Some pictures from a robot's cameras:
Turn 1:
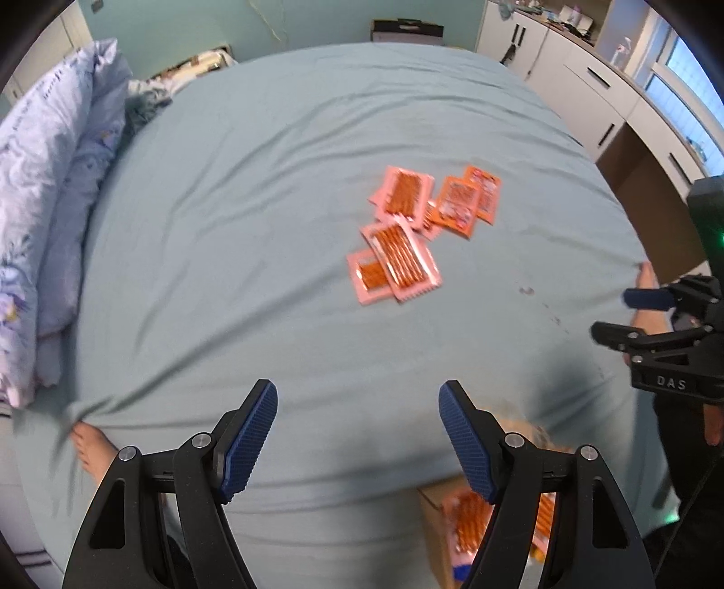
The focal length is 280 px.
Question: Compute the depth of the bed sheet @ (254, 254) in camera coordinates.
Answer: 32.6 centimeters

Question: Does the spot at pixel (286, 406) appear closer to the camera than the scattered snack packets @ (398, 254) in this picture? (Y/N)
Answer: Y

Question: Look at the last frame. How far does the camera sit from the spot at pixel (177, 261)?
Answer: 32.2 centimeters

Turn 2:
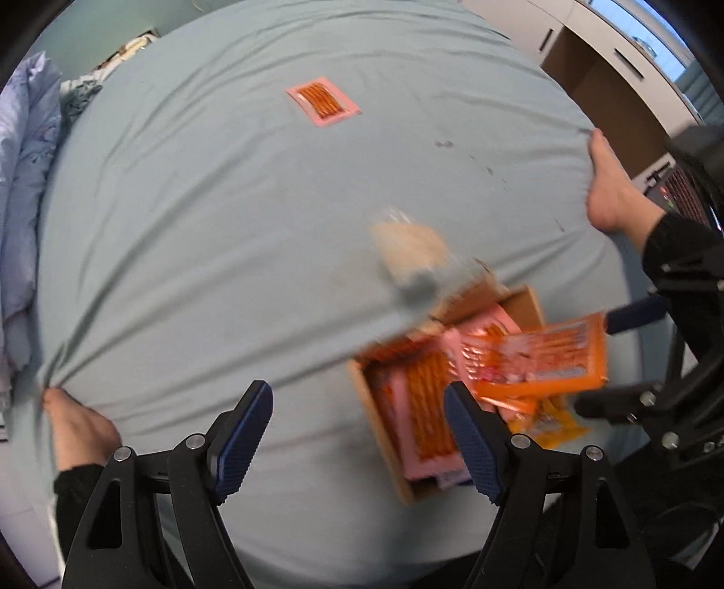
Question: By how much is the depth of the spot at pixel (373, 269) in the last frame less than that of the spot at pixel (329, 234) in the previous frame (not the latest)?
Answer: 6.3 centimeters

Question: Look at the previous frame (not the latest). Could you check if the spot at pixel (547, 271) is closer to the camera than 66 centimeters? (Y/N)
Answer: Y

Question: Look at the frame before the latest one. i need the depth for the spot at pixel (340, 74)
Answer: 47.8 centimeters

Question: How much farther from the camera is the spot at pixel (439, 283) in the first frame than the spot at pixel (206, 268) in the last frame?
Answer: 5.1 centimeters

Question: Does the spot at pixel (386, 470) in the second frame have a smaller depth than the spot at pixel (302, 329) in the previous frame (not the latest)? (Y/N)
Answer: Y

